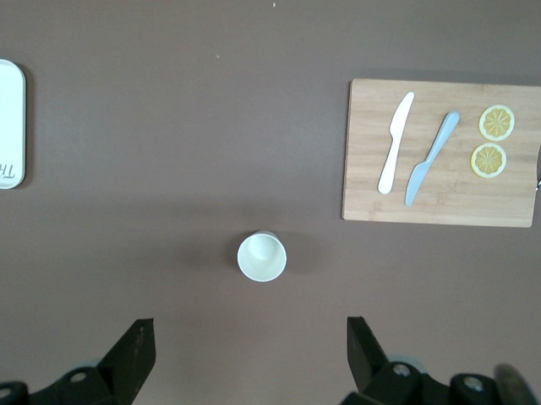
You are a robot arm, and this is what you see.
3D dist point (x=62, y=48) to point (x=173, y=244) - 38.6 centimetres
depth at point (x=62, y=48) - 55.4 centimetres
sensor-to-point (x=53, y=143) distance - 57.4 centimetres
line length point (x=164, y=170) to point (x=55, y=103) - 22.2 centimetres
